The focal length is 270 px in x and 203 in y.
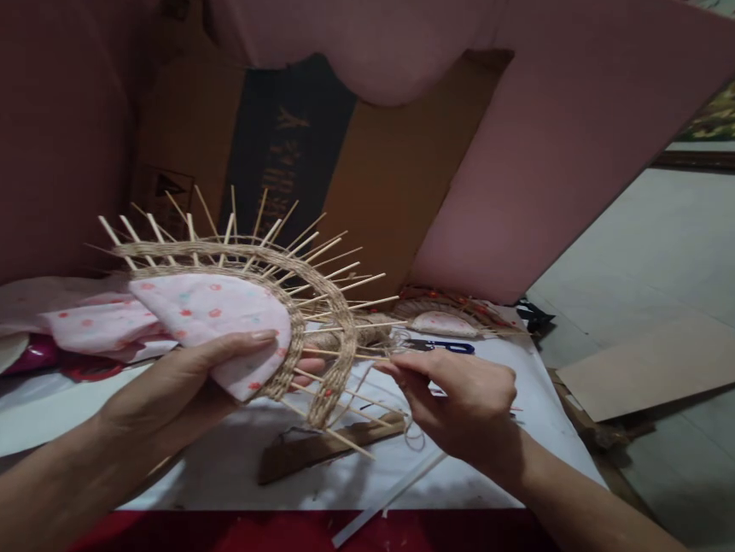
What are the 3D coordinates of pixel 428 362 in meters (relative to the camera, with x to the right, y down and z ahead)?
(0.041, 0.077, 0.177)

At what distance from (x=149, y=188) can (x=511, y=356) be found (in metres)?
0.657

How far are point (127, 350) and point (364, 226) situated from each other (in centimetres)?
34.9

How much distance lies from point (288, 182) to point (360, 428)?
0.413 m

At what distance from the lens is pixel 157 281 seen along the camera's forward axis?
0.694ft

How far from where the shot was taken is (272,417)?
10.87 inches

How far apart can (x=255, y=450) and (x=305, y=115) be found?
1.644 feet

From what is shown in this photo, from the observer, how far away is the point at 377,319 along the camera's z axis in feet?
1.313

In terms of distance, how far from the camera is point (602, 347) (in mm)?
1207

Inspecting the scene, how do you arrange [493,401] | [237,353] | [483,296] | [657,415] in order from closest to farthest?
[493,401], [237,353], [483,296], [657,415]

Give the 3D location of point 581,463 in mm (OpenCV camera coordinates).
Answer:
(243, 283, 293)

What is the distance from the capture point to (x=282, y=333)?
21.6 centimetres

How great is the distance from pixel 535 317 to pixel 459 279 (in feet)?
4.021

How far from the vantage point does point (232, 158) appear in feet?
1.210

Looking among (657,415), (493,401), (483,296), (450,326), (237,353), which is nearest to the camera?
(493,401)

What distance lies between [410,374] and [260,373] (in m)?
0.108

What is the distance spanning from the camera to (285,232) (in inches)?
15.85

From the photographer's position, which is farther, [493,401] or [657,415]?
[657,415]

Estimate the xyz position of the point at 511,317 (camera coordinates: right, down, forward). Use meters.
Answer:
(0.312, 0.121, 0.568)

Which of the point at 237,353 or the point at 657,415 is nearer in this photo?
the point at 237,353

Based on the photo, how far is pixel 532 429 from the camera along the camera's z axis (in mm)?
324

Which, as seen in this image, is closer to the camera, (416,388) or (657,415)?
(416,388)

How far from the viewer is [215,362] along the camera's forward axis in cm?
17.6
